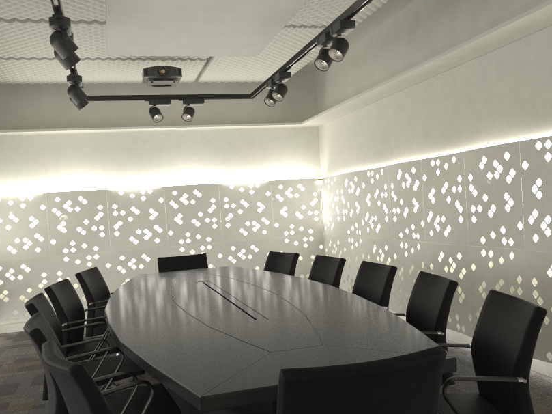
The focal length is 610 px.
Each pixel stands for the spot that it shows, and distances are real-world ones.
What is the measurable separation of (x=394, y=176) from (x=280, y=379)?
158 inches

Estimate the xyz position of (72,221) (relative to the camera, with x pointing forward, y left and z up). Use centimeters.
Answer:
(631, 210, -15)

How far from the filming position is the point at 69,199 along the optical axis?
6.29 meters

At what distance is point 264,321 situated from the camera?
245 centimetres

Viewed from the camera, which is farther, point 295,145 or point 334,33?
point 295,145

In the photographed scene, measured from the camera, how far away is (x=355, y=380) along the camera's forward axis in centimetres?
135

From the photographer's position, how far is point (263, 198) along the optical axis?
6853 millimetres

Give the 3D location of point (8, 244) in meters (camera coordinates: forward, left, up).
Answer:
(6.14, 2.69, -0.38)

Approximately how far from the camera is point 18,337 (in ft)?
19.5

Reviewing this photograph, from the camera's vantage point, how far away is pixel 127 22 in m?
3.30

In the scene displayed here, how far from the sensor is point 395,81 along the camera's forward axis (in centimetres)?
471

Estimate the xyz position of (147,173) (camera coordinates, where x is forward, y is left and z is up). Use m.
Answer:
(6.66, 1.41, 0.37)

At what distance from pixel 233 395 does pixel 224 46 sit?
2808mm

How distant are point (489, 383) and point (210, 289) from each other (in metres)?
1.86

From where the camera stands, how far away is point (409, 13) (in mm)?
4923

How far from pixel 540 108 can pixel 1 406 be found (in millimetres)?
3700

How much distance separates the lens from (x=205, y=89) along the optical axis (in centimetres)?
684

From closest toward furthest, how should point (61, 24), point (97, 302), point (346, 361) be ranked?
point (346, 361), point (61, 24), point (97, 302)

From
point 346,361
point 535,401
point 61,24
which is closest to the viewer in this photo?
point 346,361

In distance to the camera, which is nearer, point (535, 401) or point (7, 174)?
point (535, 401)

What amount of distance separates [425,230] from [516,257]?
3.60 ft

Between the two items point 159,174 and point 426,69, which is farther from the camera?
point 159,174

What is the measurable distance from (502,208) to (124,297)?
2370 mm
